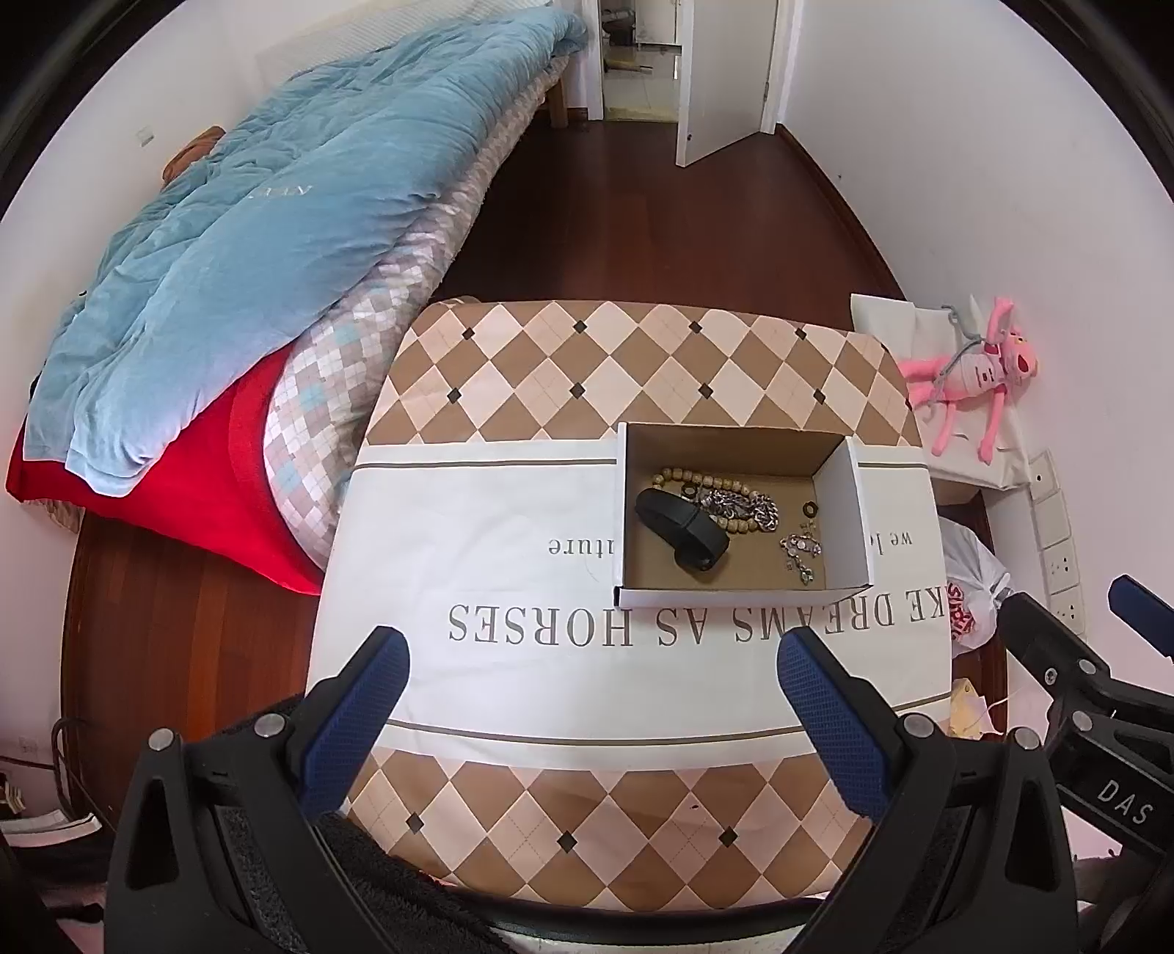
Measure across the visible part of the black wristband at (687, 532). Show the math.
True size ≈ 7.7 cm
Edge pixels: (644, 489), (717, 563)
Apparent size = √((717 - 644)² + (563 - 489)²) = 104 px
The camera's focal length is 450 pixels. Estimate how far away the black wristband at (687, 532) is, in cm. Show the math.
Depth = focal length · true size / apparent size = 450 · 7.7 / 104 = 33.3 cm
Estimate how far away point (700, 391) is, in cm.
41.0
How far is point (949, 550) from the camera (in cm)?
64.4
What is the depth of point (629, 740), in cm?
29.6
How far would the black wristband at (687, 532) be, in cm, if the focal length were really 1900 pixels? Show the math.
Depth = focal length · true size / apparent size = 1900 · 7.7 / 104 = 140.7 cm
